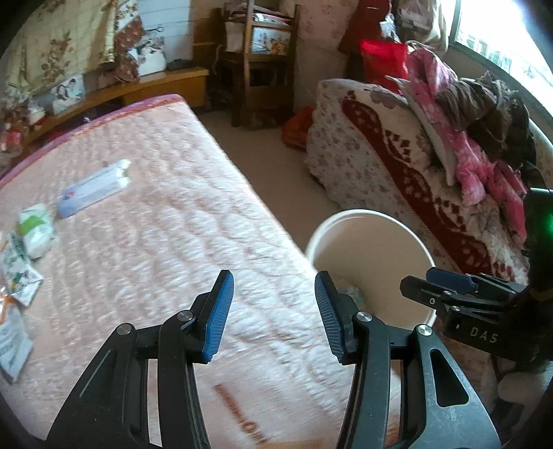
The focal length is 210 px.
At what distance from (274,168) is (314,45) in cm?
97.5

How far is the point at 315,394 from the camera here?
125 mm

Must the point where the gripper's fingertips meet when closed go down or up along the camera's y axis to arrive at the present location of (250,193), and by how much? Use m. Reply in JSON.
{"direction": "up", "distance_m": 0.074}

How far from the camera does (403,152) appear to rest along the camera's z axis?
0.51m

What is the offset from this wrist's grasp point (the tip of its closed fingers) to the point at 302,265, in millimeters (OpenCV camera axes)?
(28, 4, 72)

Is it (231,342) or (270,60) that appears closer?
(231,342)

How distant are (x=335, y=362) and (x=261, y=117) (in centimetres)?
136.5

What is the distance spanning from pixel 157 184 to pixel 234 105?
122.8 centimetres

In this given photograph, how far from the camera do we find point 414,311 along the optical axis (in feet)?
1.07

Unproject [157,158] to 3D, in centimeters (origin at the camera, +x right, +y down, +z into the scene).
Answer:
(-18.5, -10.8, 29.0)

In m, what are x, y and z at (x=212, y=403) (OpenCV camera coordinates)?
(-0.045, 0.132, 0.112)

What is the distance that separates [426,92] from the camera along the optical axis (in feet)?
1.35

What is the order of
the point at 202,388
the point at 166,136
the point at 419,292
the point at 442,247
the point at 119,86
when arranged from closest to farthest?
the point at 202,388 < the point at 419,292 < the point at 166,136 < the point at 442,247 < the point at 119,86

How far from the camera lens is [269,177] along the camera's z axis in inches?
39.40

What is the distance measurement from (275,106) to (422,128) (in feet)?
3.24

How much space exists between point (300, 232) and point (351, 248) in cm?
36.7

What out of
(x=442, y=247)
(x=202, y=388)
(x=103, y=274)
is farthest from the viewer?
(x=442, y=247)

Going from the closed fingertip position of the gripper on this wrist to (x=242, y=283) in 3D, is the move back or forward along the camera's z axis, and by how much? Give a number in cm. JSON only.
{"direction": "forward", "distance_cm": 5.2}

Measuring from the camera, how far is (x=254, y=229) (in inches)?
8.78

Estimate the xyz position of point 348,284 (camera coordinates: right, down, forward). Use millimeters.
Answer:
(195, 152, 520)

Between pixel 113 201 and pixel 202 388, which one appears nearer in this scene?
pixel 202 388

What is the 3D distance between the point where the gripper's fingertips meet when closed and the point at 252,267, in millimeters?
66

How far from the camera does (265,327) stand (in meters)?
0.16

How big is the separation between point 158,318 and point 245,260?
0.319 ft

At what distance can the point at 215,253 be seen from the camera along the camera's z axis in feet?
0.65

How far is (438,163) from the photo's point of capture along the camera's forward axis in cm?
49.0

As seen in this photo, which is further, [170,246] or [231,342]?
[170,246]
